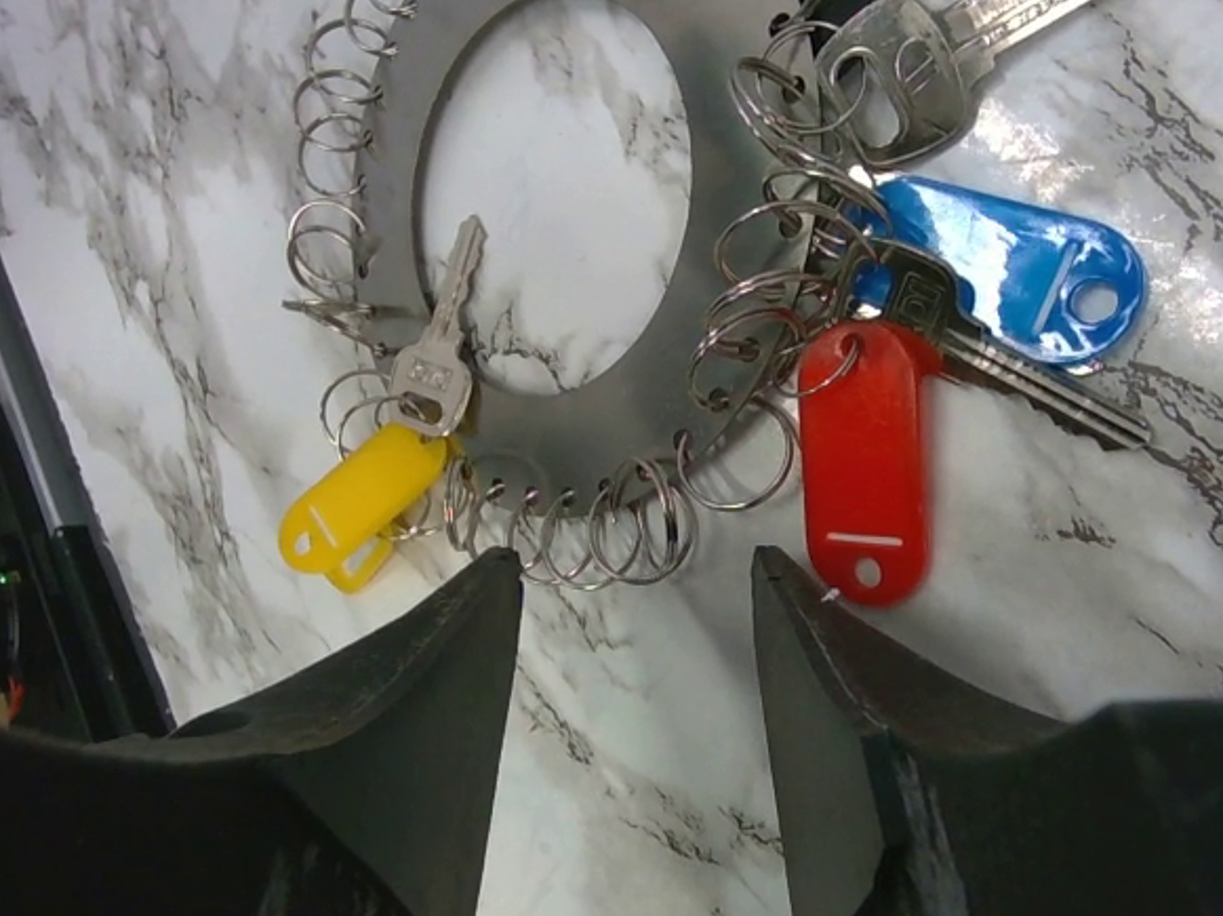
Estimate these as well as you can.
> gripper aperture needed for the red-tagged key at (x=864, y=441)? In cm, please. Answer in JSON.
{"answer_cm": 2.1}
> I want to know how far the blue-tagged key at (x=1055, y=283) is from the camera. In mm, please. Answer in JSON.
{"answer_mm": 124}
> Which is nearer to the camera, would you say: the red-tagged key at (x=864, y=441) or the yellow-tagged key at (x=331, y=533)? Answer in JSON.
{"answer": "red-tagged key"}
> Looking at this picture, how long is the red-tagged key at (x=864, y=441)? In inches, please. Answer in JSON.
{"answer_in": 1.9}
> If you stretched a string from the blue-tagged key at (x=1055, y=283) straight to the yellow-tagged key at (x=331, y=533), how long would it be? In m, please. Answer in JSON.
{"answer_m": 0.164}
